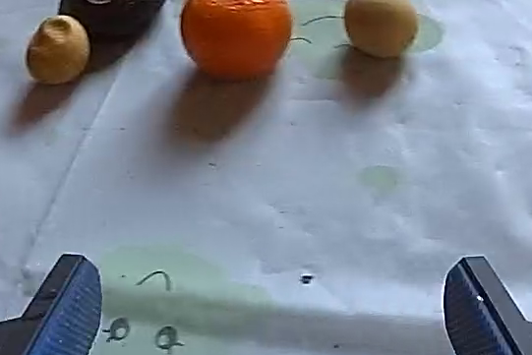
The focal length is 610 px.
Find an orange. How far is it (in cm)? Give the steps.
Location: (234, 22)
Opposite edges: (181, 10), (289, 41)
Span in the image = √((289 − 181)² + (41 − 10)²) = 112 px
Physical span ≈ 3.8 cm
Depth = focal length × physical span ÷ span in the image = 610 × 3.8 ÷ 112 = 20.7 cm
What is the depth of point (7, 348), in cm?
8.3
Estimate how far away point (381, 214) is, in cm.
16.8
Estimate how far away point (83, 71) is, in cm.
23.5
